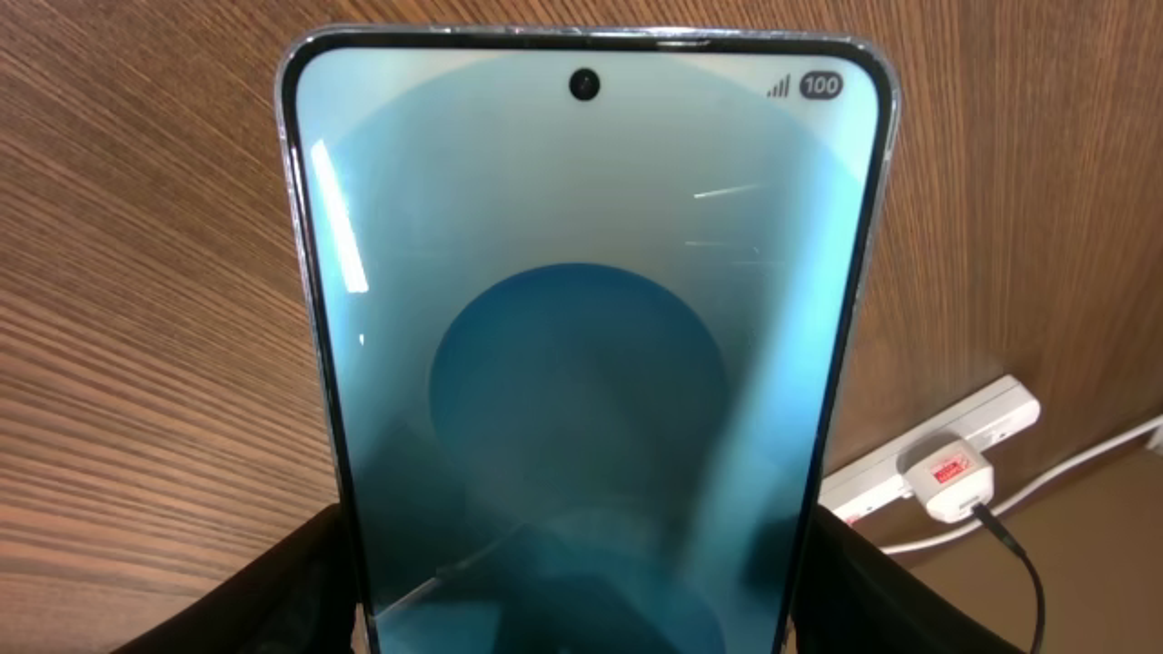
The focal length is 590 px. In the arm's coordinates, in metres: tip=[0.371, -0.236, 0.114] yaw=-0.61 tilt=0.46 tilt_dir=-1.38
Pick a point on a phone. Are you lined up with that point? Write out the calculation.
Phone: at (587, 193)
Where the gripper would land: (576, 537)
Gap right in the image ≈ 0.007 m
Gap up in the image ≈ 0.053 m
Image right, in the arm's axes = (cos(yaw), sin(yaw)) = (cos(-0.61), sin(-0.61)) = (0.820, -0.573)
Image up, in the arm's axes = (-sin(yaw), cos(yaw)) = (0.573, 0.820)
Move = gap right · image right + gap up · image up = 0.007 · (0.820, -0.573) + 0.053 · (0.573, 0.820) = (0.036, 0.039) m
New position = tip + move = (0.371, -0.236) + (0.036, 0.039) = (0.407, -0.197) m
Length of the move = √(0.036² + 0.039²) = 0.053 m
Lined up (within 0.02 m)? 0.053 ≥ 0.02, so no
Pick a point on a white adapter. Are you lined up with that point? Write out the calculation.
White adapter: at (947, 471)
Where the gripper would land: (576, 537)
Gap right in the image ≈ 0.286 m
Gap up in the image ≈ -0.245 m (as if seen from straight overhead; perspective puts the point's pixel above the landing spot)
Image right, in the arm's axes = (cos(yaw), sin(yaw)) = (cos(-0.61), sin(-0.61)) = (0.820, -0.573)
Image up, in the arm's axes = (-sin(yaw), cos(yaw)) = (0.573, 0.820)
Move = gap right · image right + gap up · image up = 0.286 · (0.820, -0.573) + (-0.245) · (0.573, 0.820) = (0.094, -0.365) m
New position = tip + move = (0.371, -0.236) + (0.094, -0.365) = (0.465, -0.601) m
Length of the move = √(0.094² + (-0.365)²) = 0.377 m
Lined up (within 0.02 m)? 0.377 ≥ 0.02, so no
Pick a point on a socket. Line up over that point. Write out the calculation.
Socket: at (1000, 409)
Where the gripper would land: (576, 537)
Gap right in the image ≈ 0.342 m
Gap up in the image ≈ -0.227 m (as if seen from straight overhead; perspective puts the point's pixel above the landing spot)
Image right, in the arm's axes = (cos(yaw), sin(yaw)) = (cos(-0.61), sin(-0.61)) = (0.820, -0.573)
Image up, in the arm's axes = (-sin(yaw), cos(yaw)) = (0.573, 0.820)
Move = gap right · image right + gap up · image up = 0.342 · (0.820, -0.573) + (-0.227) · (0.573, 0.820) = (0.150, -0.382) m
New position = tip + move = (0.371, -0.236) + (0.150, -0.382) = (0.521, -0.618) m
Length of the move = √(0.150² + (-0.382)²) = 0.410 m
Lined up to begin with (within 0.02 m)? 0.410 ≥ 0.02, so no
